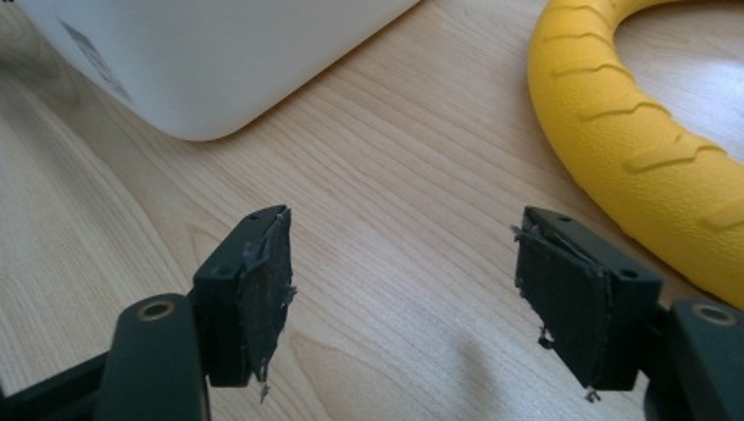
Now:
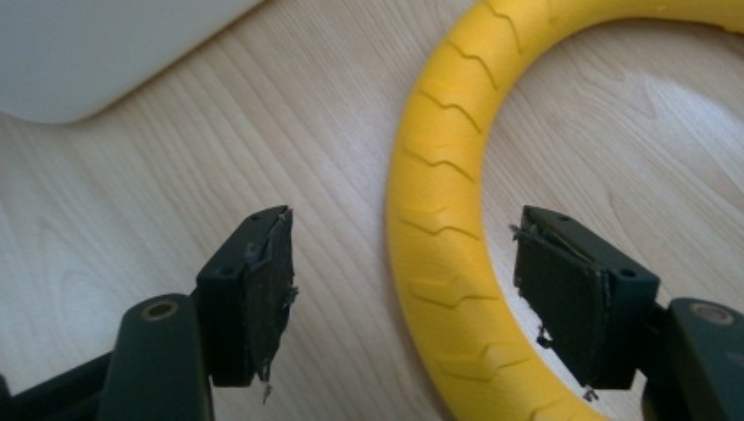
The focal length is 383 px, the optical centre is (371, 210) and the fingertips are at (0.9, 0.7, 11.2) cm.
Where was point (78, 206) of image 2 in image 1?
[229, 209]
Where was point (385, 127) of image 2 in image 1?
[505, 102]
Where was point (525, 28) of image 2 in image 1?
out of view
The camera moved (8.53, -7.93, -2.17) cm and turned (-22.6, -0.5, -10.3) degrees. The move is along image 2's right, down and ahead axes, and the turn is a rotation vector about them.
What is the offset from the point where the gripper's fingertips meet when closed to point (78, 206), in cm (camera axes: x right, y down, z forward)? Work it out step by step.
Match in image 1: (229, 209)
Lens distortion: small
Corrected for the turn = (229, 209) rotated by (22.6, 0.5, 10.3) degrees = (236, 22)
Shift in y = 22 - 206 = -184 px
Pixels from centre = 22 - 210 = -188 px
Depth = (focal length * move down - pixels from centre * move ahead) / shift = (383 * (-7.93) - (-188) * (-2.17)) / (-184) = (-3037.19 - 407.96) / (-184) = -3445.15 / (-184) = 18.7 cm
Right of the camera ~ -14.5 cm
Down from the camera ~ -0.2 cm
Offset = (right, down, depth) - fingertips = (-14.5, -0.2, 18.7) - (0.9, 0.7, 11.2) = (-15.4, -0.9, 7.5) cm
If I closed now, would that point be between the fingertips? no
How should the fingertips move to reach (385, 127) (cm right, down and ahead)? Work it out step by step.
Match in image 1: (505, 102)
Lens distortion: small
Corrected for the turn = (505, 102) rotated by (22.6, 0.5, 10.3) degrees = (574, -57)
Shift in x = 574 - 385 = 189 px
Pixels from centre = 574 - 371 = 203 px
Depth = (focal length * move right - pixels from centre * move ahead) / shift = (383 * 8.53 - 203 * (-2.17)) / 189 = (3266.99 - (-440.51)) / 189 = 3707.5 / 189 = 19.6 cm
Right of the camera = (x - centre x) * depth / focal length = (385 - 371) * 19.6 / 383 = 0.7 cm
Down from the camera = (y - centre y) * depth / focal length = (127 - 210) * 19.6 / 383 = -4.2 cm
Offset = (right, down, depth) - fingertips = (0.7, -4.2, 19.6) - (0.9, 0.7, 11.2) = (-0.2, -4.9, 8.4) cm
If I closed now, would that point be between the fingertips? no
